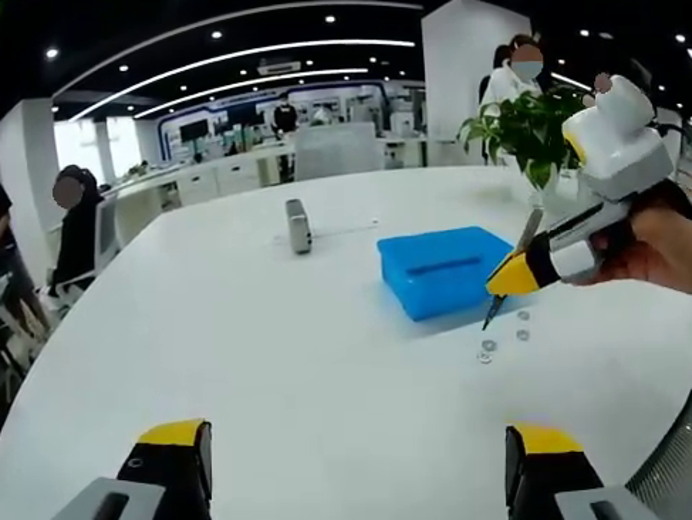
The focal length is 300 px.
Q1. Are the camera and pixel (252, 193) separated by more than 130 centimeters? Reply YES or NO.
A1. NO

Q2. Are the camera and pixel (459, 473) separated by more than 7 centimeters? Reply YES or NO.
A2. YES

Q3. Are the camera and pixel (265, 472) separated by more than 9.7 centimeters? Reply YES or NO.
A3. YES

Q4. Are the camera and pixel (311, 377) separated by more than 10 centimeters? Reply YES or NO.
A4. YES

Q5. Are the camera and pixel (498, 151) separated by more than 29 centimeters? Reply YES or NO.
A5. YES

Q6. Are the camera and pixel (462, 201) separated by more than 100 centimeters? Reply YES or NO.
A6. NO

